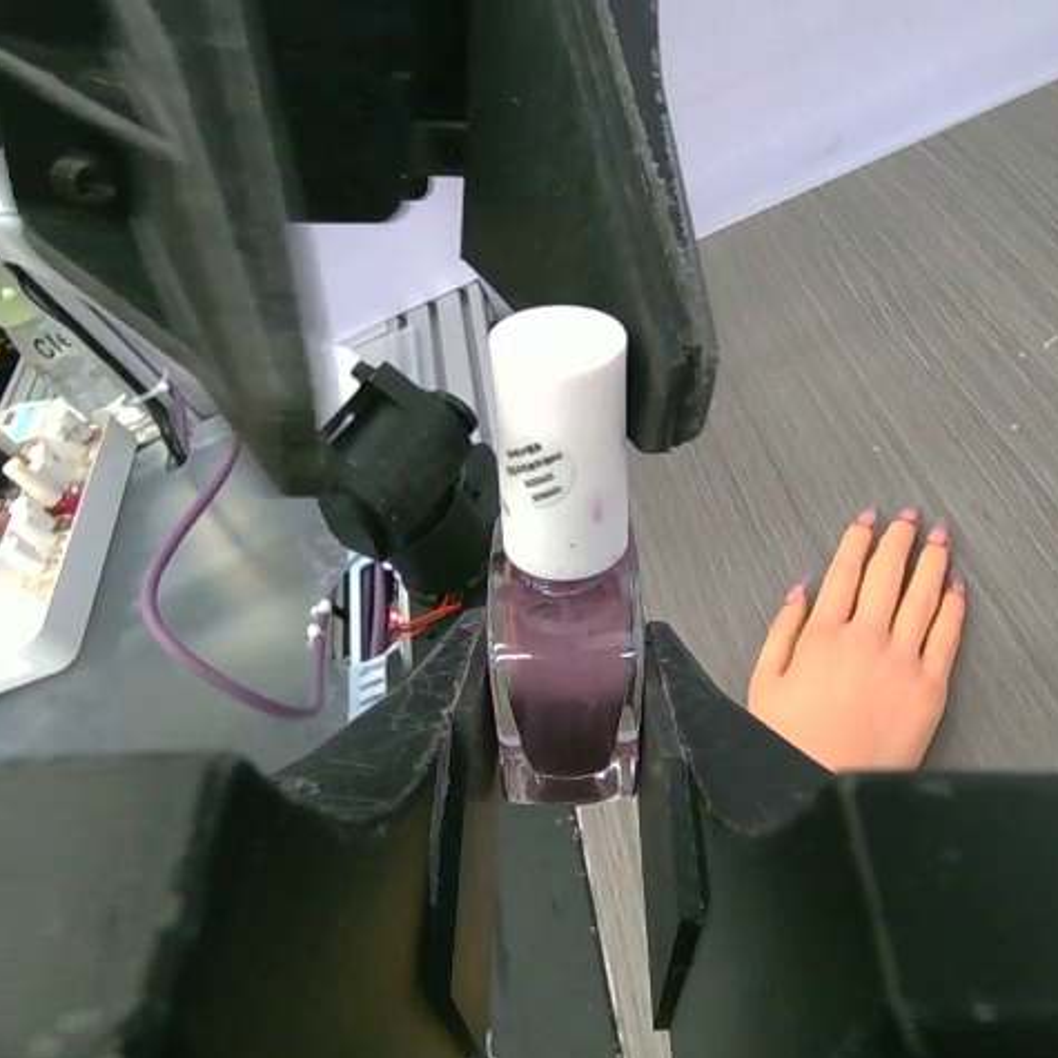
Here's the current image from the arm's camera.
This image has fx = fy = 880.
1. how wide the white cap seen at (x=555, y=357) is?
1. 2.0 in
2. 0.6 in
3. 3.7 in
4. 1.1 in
2. 0.6 in
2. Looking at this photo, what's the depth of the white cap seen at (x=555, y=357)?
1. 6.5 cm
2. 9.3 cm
2. 9.3 cm
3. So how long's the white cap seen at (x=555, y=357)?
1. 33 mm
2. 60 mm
1. 33 mm
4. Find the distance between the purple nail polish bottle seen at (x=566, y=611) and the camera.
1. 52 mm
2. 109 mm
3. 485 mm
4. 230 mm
2. 109 mm
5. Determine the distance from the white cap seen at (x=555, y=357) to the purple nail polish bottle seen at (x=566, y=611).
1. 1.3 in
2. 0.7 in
1. 1.3 in
